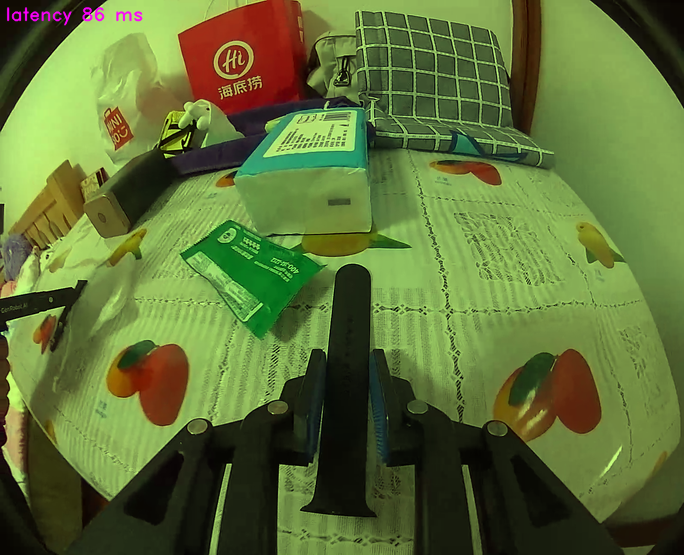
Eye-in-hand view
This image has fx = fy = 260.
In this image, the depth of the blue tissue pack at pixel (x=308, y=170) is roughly 0.148 m.
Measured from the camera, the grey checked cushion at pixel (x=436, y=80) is 0.306 m away.
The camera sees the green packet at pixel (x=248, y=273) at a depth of 0.160 m.
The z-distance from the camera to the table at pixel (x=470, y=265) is 0.161 m.
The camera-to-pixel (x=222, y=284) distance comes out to 0.159 m.
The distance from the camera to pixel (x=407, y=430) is 0.071 m.
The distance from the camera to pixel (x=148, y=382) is 0.122 m.
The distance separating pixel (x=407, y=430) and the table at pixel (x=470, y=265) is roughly 0.124 m.
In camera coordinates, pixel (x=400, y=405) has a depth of 0.081 m.
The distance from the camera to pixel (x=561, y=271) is 0.151 m.
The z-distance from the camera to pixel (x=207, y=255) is 0.183 m.
